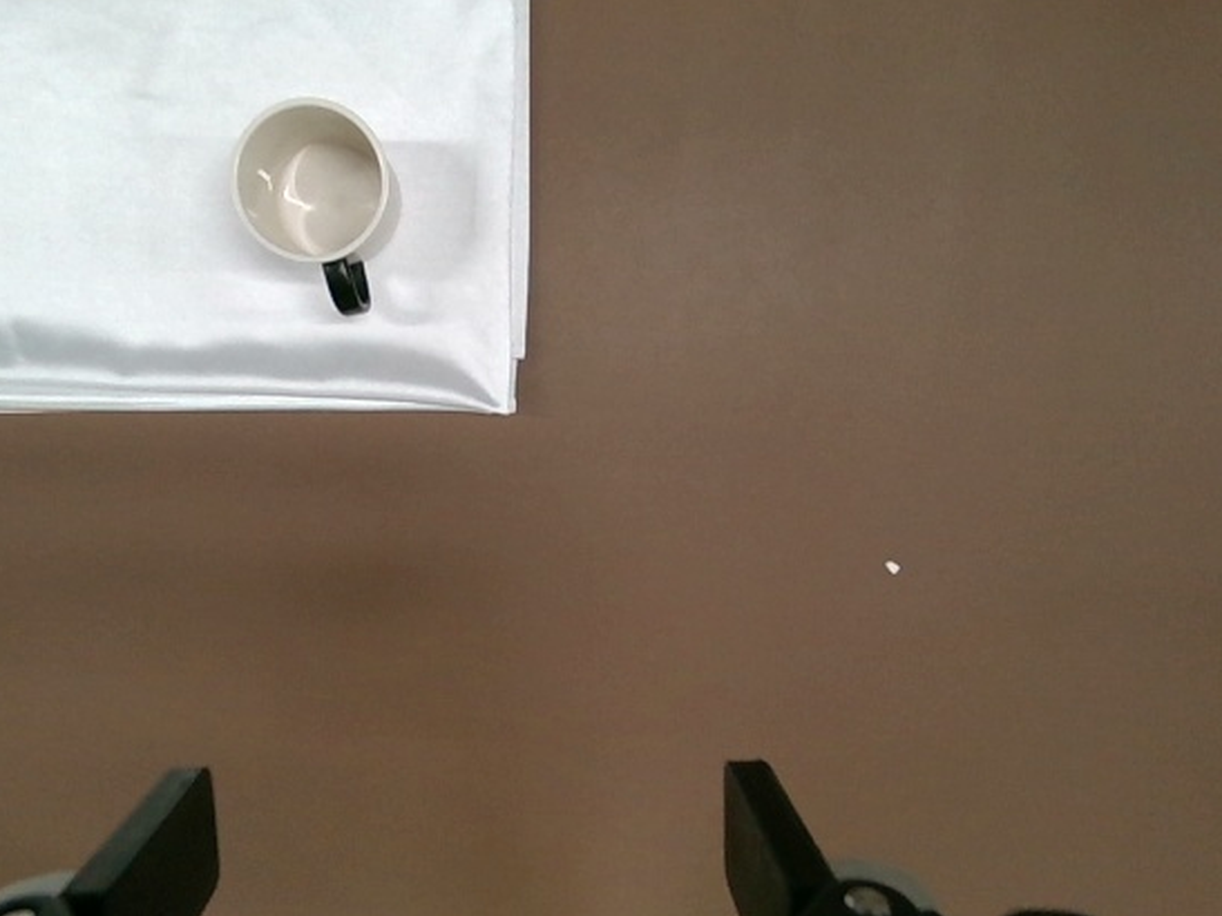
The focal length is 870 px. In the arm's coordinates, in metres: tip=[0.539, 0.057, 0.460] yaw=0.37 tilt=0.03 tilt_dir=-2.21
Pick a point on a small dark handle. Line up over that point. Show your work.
Small dark handle: at (349, 289)
Where the gripper would land: (522, 461)
Offset right in the picture ≈ -0.110 m
Offset up in the picture ≈ 0.121 m
Picture right, in the arm's axes = (cos(yaw), sin(yaw)) = (cos(0.37), sin(0.37)) = (0.932, 0.362)
Picture up, in the arm's axes = (-sin(yaw), cos(yaw)) = (-0.362, 0.932)
Move = offset right * picture right + offset up * picture up = -0.110 * (0.932, 0.362) + 0.121 * (-0.362, 0.932) = (-0.146, 0.073) m
Goal = tip + move = (0.539, 0.057) + (-0.146, 0.073) = (0.393, 0.130) m
Distance to move = sqrt((-0.146)^2 + 0.073^2) = 0.163 m
Lined up before moving (within 0.02 m)? 0.163 >= 0.02, so no
